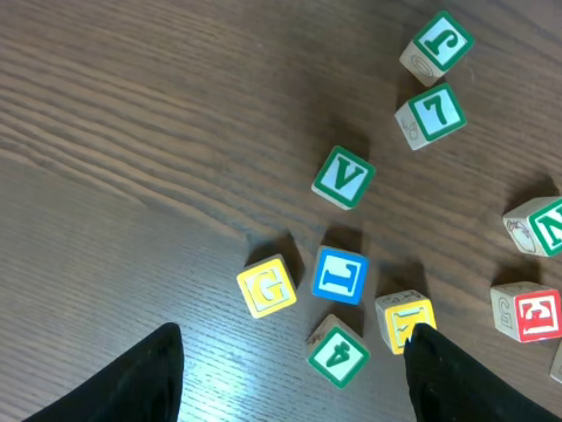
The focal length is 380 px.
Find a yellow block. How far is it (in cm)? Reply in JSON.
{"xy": [267, 286], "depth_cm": 23.9}
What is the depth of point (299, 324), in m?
0.268
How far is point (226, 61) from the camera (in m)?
0.271
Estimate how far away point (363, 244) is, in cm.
26.9
